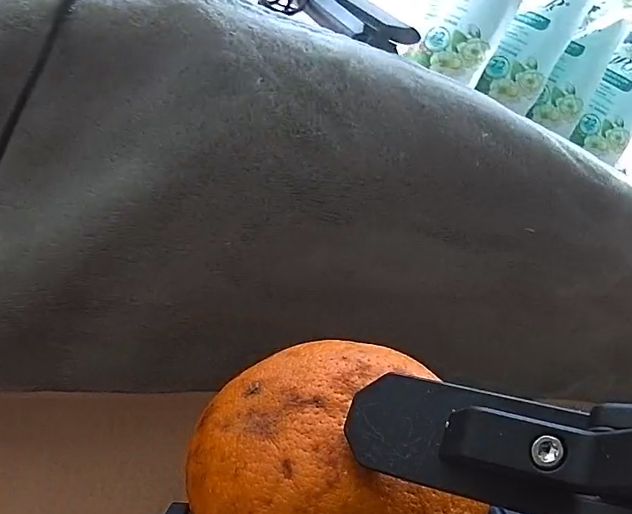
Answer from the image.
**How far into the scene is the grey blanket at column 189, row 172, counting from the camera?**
About 7.0 inches.

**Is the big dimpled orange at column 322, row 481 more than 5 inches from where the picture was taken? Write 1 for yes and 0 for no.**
0

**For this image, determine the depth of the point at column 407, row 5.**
About 16.8 inches.

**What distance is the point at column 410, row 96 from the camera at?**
About 8.0 inches.

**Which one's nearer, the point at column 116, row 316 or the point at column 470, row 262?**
The point at column 116, row 316.

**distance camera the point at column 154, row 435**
About 8.7 inches.

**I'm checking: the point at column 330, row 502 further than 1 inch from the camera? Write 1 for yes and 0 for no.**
1

